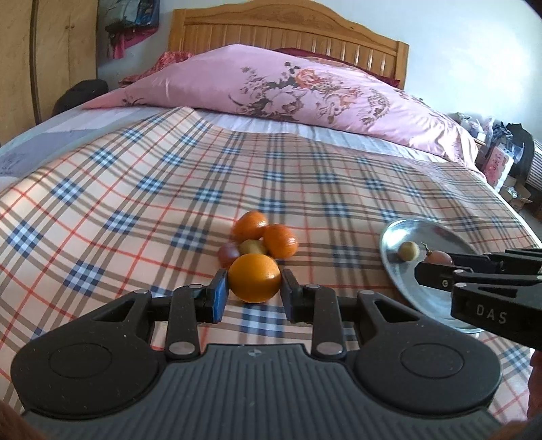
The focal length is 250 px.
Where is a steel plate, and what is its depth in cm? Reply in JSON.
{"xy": [433, 303], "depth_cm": 24.5}
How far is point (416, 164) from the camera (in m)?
0.611
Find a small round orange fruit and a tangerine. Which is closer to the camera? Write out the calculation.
Small round orange fruit: pixel (254, 274), depth ~ 13.8 cm
Tangerine: pixel (279, 239), depth ~ 28.1 cm
Compare the depths: 13.8 < 28.1
Answer: small round orange fruit
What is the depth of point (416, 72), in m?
1.622
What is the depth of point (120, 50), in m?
1.687
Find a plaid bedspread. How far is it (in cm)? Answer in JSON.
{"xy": [140, 208], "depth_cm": 33.6}
